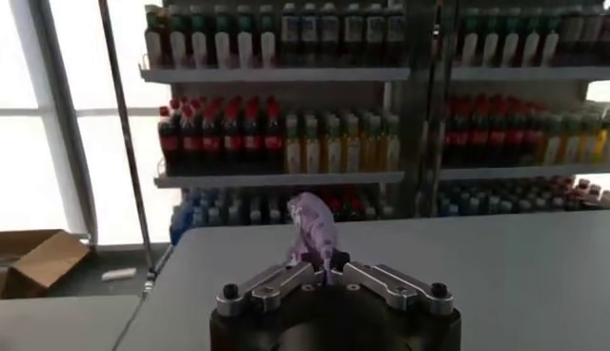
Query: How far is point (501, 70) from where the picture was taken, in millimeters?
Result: 1078 millimeters
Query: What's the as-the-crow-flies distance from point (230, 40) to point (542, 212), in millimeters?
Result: 1320 millimeters
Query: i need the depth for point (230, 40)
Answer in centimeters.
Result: 101.8 centimeters
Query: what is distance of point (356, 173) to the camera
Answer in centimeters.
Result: 112.7 centimeters
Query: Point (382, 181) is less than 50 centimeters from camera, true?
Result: No
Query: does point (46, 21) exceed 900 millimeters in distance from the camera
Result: Yes
